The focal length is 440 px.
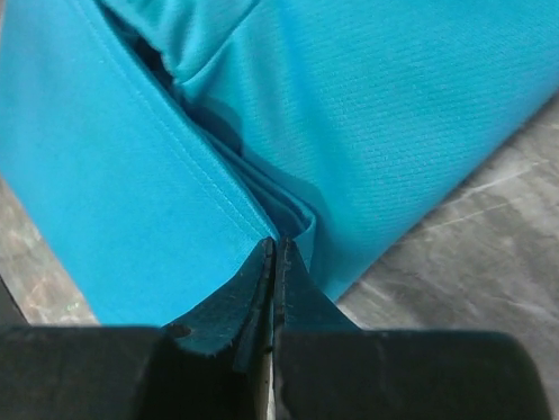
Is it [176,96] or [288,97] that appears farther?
[176,96]

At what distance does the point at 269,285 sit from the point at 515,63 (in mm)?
78

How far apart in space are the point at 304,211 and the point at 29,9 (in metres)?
0.177

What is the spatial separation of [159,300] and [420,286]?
0.136 meters

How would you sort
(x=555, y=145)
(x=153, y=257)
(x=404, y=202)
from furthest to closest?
(x=153, y=257) > (x=404, y=202) > (x=555, y=145)

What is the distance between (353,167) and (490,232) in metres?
0.044

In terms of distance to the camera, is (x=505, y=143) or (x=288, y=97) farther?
(x=288, y=97)

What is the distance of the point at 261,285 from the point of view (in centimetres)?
10.3

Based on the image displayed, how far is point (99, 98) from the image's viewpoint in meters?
0.203

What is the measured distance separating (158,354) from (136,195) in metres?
0.184

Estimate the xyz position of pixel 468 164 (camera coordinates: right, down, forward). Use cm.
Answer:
(5.1, -1.2, 11.6)

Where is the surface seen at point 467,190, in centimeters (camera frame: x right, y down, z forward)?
(5.4, -0.6, 12.6)

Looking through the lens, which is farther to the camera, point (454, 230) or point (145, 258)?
point (145, 258)

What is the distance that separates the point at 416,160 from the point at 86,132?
6.63 inches

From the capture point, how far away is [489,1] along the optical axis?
100 mm

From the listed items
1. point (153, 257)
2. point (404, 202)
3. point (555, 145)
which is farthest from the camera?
point (153, 257)

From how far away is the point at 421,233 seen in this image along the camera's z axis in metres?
0.140

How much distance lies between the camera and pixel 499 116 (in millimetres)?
107

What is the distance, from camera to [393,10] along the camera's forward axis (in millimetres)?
114

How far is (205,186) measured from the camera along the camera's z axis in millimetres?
173

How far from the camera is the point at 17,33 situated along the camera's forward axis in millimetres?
233

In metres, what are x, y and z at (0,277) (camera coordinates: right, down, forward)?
(-0.281, 0.068, 0.454)

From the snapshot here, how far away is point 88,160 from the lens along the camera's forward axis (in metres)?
0.228
